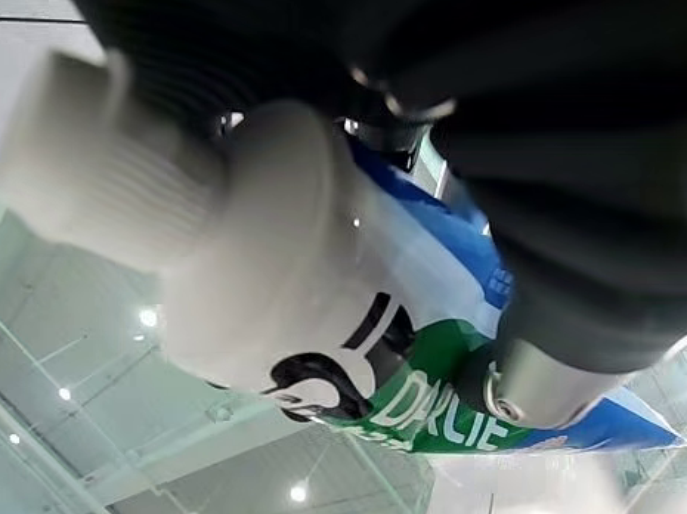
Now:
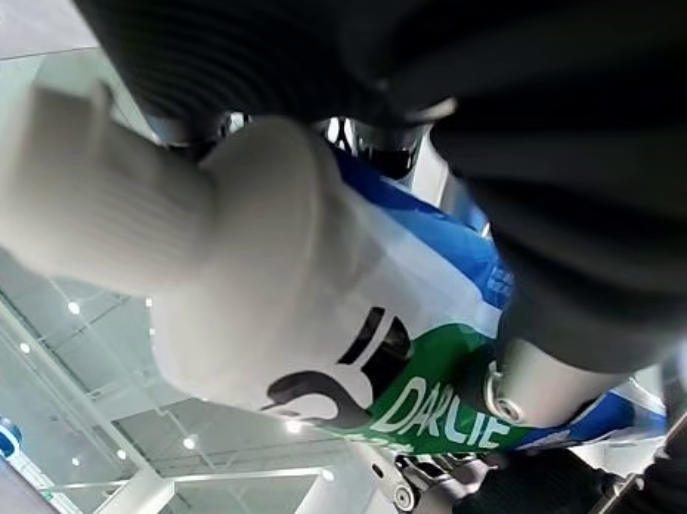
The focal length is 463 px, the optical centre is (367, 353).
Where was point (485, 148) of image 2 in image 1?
on the gripper
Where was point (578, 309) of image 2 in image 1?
on the gripper
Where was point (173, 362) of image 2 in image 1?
moved
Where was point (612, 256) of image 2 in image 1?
on the gripper
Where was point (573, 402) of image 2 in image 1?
on the gripper
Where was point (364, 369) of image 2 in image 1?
moved
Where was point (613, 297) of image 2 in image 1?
on the gripper
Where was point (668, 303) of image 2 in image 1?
on the gripper
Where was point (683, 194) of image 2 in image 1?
on the gripper
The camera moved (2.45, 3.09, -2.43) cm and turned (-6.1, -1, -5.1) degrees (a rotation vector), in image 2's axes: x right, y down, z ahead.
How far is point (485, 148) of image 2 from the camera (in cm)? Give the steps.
Same point in image 1: it moves with the camera, so can't triangulate
Depth by eye ~ 5.7 cm
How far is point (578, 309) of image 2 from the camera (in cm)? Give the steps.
Same point in image 1: it moves with the camera, so can't triangulate
Depth by eye ~ 6.9 cm
